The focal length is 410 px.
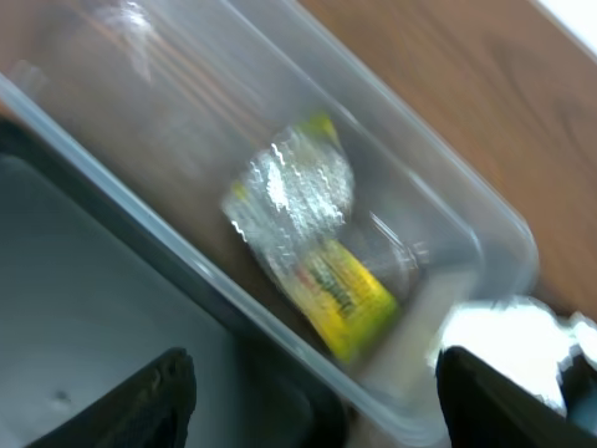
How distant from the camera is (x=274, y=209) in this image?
0.27 m

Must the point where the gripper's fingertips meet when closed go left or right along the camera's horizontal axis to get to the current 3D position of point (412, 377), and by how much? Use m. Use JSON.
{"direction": "right", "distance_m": 0.062}

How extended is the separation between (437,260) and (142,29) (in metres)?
0.27

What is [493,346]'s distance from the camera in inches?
10.88

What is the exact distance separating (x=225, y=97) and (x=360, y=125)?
0.10 meters

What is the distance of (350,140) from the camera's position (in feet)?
1.02

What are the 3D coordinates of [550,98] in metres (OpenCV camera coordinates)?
(0.250, -0.124, 0.388)

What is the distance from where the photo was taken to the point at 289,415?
253 millimetres

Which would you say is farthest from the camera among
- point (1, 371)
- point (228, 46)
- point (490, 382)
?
point (228, 46)

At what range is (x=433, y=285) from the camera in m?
0.29

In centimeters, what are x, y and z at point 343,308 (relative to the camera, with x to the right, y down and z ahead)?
(3.1, 5.6, 26.8)

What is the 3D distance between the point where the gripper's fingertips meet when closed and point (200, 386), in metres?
0.17

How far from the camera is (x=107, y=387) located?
0.758 feet

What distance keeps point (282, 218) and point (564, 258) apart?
260 millimetres

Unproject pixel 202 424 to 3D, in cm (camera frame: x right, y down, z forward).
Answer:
(-5.7, 11.9, 23.9)

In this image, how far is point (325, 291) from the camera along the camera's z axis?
26.8 centimetres

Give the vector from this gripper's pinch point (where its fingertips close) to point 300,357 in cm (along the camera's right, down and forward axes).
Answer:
(-0.1, 5.3, 16.7)

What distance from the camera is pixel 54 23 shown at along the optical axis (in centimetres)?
27.2

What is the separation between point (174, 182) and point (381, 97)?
18.1 centimetres

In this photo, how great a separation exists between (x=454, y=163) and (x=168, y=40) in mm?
244

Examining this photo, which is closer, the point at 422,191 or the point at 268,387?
the point at 268,387

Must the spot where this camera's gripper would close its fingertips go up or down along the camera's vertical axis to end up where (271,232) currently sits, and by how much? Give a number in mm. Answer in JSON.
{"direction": "up", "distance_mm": 29}

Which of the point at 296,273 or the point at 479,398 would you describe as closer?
the point at 479,398

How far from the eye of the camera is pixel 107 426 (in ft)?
0.21

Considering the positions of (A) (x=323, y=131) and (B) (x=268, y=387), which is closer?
(B) (x=268, y=387)

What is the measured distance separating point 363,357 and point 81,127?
0.24m

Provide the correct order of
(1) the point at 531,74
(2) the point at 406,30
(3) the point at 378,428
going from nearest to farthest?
(3) the point at 378,428 → (2) the point at 406,30 → (1) the point at 531,74
